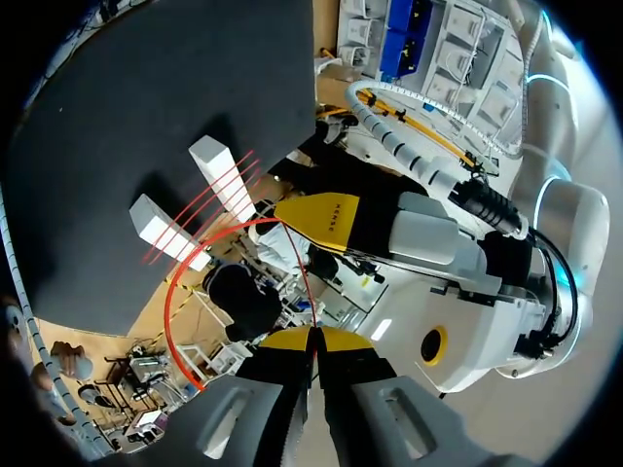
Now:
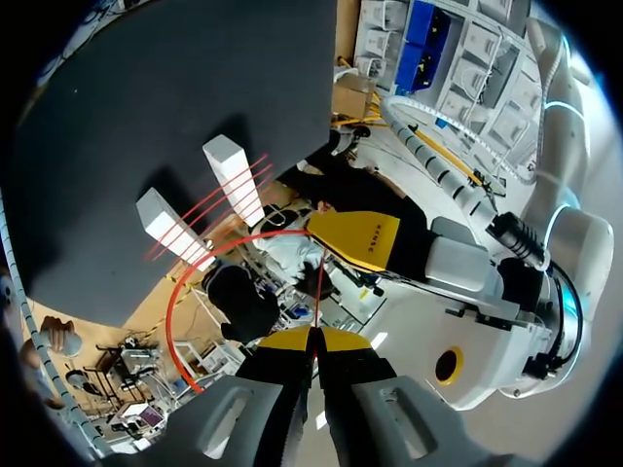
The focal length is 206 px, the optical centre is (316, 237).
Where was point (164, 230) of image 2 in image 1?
[157, 234]
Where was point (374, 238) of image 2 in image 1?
[334, 218]
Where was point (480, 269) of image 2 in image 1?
[448, 241]
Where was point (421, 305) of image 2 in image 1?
[421, 289]
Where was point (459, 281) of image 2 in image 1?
[426, 255]
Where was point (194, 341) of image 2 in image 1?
[201, 344]
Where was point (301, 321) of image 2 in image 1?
[305, 314]
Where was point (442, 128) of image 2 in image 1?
[430, 112]
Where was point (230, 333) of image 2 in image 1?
[235, 332]
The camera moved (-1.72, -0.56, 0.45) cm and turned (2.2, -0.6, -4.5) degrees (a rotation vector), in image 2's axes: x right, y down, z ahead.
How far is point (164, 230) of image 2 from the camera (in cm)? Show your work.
Same point in image 1: (157, 234)
Lens distortion: too large to triangulate
Depth ≈ 35.8 cm
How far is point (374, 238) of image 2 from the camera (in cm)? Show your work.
Same point in image 1: (334, 218)
Lens distortion: small
Corrected for the turn = (334, 218) rotated by (-2.2, 0.6, 4.5) degrees = (337, 227)
Parallax in x = 337 − 374 = -37 px
Pixels from centre = 337 − 316 = 21 px
Depth = (focal length × move right − pixels from centre × move ahead) ÷ parallax = (206 × (-1.72) − 21 × 0.45) ÷ (-37) = (-354.32 − 9.45) ÷ (-37) = -363.77 ÷ (-37) = 9.8 cm
